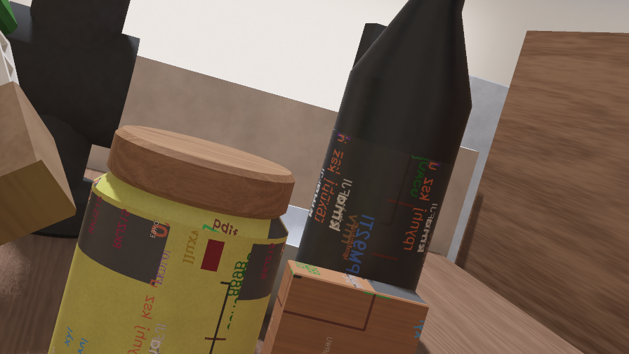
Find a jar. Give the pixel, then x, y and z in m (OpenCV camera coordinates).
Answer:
(175, 249), at (-0.042, 0.022, 0.260)

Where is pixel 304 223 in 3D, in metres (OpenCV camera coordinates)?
(-0.009, 0.040, 0.757)

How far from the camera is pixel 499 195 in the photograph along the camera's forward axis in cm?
112.2

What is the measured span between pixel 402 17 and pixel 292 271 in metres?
0.17

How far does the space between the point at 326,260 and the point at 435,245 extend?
2.241 feet

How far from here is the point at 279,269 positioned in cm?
58.9

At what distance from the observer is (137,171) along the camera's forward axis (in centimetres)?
26.6

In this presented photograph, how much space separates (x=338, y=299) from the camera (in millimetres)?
433

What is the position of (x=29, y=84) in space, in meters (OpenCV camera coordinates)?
(-0.219, -0.071, 0.664)

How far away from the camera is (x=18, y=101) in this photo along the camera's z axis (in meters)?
0.32

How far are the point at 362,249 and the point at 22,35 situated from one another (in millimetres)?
338

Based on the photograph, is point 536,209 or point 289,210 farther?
point 536,209

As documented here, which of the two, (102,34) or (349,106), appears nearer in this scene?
(349,106)

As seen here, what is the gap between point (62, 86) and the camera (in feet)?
2.19

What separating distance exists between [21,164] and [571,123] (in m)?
0.81

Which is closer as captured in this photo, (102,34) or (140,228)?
(140,228)

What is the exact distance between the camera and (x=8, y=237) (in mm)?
329

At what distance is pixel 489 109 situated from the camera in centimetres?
232.7
